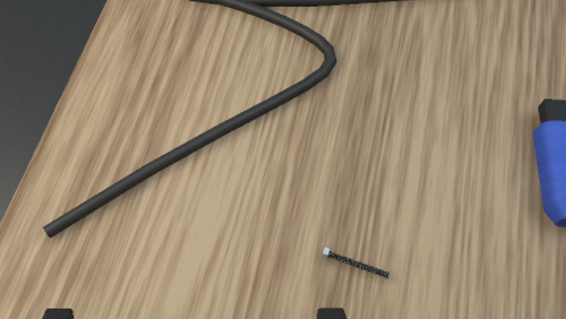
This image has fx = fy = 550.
For this image, determine the depth of the bolt seen at (354, 262). Answer in inches. The camera is 8.4 in from the bolt seen at (354, 262).
Any idea how far the bolt seen at (354, 262) is from the point at (160, 75), in inches? roughly 4.9 in
depth of the point at (156, 218)
Answer in inches. The camera is 8.8 in from the point at (156, 218).
Judging from the image, how far is the point at (63, 236) from the point at (157, 79), in inches? Looks like 3.4 in.
distance the point at (156, 218) and the point at (107, 294)
Answer in inches. I get 1.4 in.
Is the point at (160, 75) nearer the camera than the point at (63, 236) is? True or false? false
Of the two, the point at (107, 294) and the point at (503, 121), which is closest to the camera? The point at (107, 294) is the nearer one.
